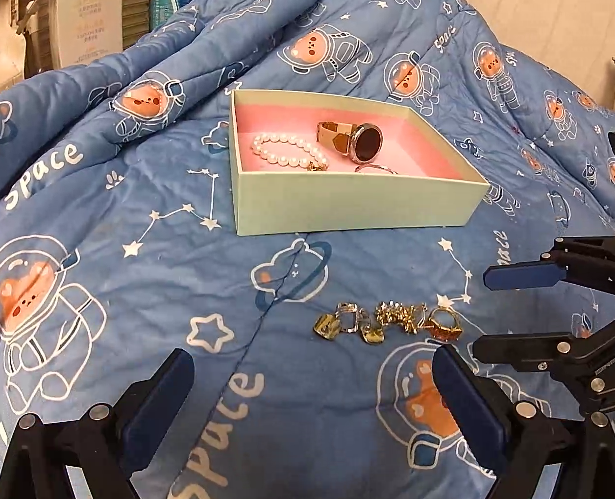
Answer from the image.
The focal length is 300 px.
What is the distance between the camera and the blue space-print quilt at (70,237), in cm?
14.5 cm.
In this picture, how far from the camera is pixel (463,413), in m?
It's 0.075 m away.
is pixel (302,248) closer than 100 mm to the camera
no
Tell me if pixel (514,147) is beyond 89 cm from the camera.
no
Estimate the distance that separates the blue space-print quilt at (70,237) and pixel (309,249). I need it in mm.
Approximately 158 mm.
